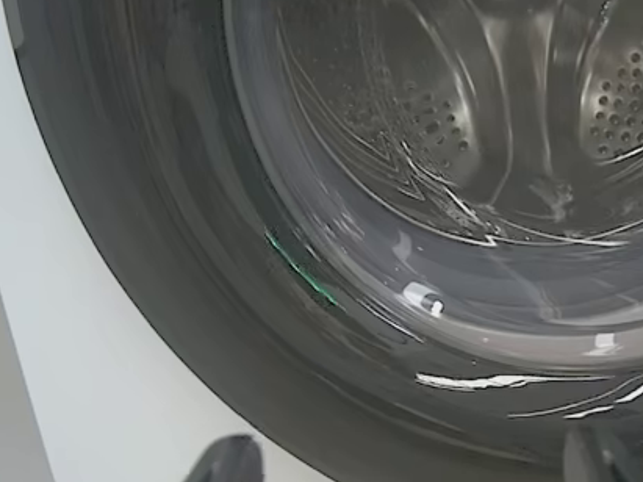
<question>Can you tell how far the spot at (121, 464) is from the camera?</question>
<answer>Roughly 517 millimeters.</answer>
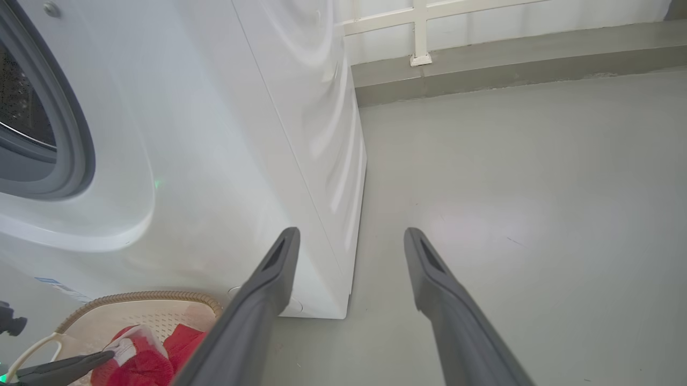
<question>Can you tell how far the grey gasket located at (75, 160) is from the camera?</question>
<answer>Roughly 243 millimeters.</answer>
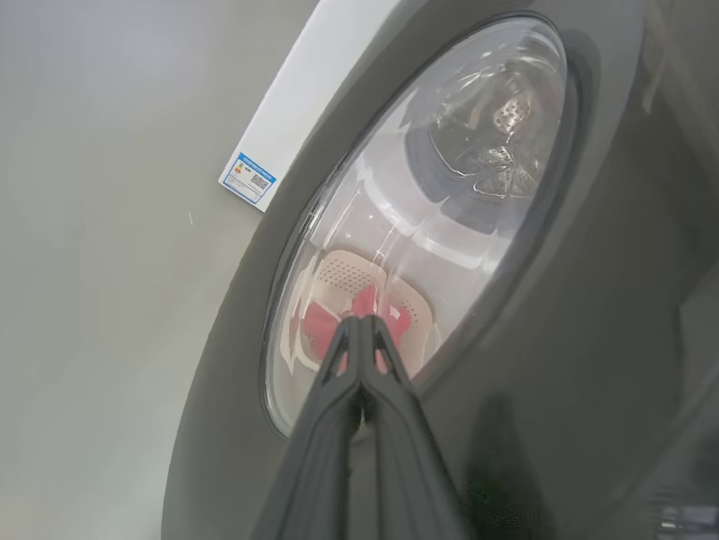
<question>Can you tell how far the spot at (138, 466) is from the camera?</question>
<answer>Roughly 519 millimeters.</answer>
